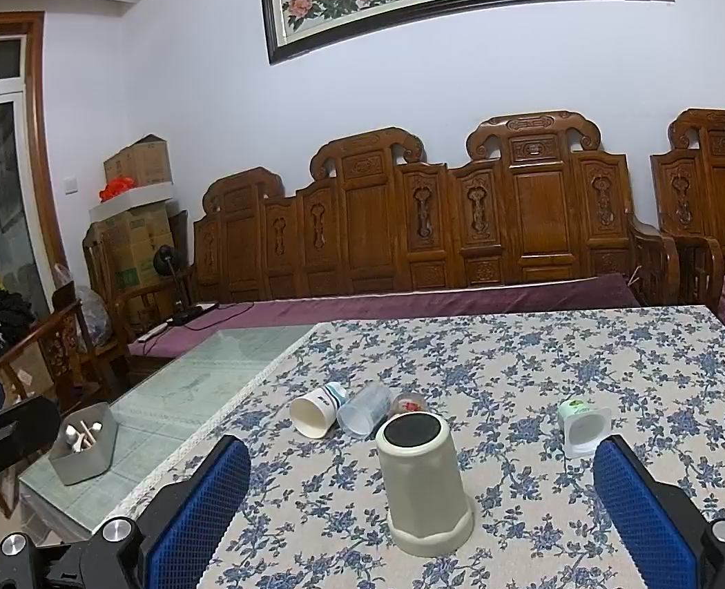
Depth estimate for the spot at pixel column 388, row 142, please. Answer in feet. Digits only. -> 5.6
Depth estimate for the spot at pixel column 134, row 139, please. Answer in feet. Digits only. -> 7.7
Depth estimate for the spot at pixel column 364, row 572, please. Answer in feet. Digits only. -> 1.2
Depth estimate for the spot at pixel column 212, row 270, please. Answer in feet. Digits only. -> 7.2
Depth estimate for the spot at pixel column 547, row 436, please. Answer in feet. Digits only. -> 1.7
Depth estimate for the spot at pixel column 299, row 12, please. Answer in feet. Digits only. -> 5.5
